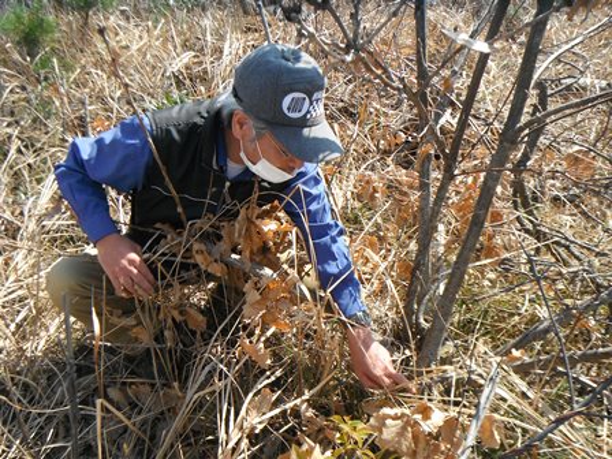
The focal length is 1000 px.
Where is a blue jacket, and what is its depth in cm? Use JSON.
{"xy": [131, 171], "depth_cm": 226.2}
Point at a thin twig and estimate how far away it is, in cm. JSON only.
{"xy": [553, 323], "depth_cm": 192.7}
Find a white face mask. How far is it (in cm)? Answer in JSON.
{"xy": [267, 168], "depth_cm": 217.8}
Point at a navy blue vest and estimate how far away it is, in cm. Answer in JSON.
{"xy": [189, 172], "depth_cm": 230.9}
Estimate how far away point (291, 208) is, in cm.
232.0
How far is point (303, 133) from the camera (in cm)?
210.9
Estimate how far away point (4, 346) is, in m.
2.469
